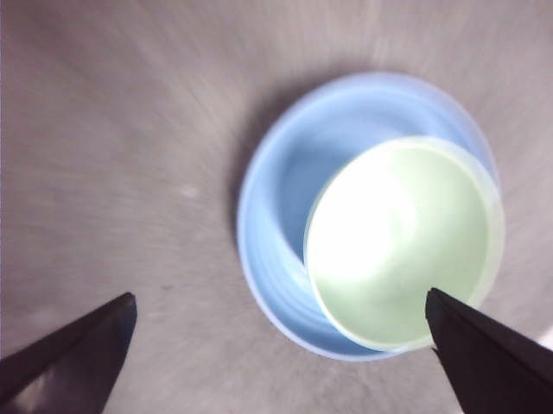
Query: How far off is the bowl near (403, 241) from pixel (227, 168)? Give it in millimeters. No need to be exact. Write numbers in words.
Result: one hundred forty-six millimetres
Query: what depth is pixel (202, 32) at
Give it in millimeters. No need to be exact. Write numbers in words.
Result: two hundred fifty-four millimetres
Query: Would you say pixel (353, 269) or pixel (74, 377) is farther from the camera?
Result: pixel (353, 269)
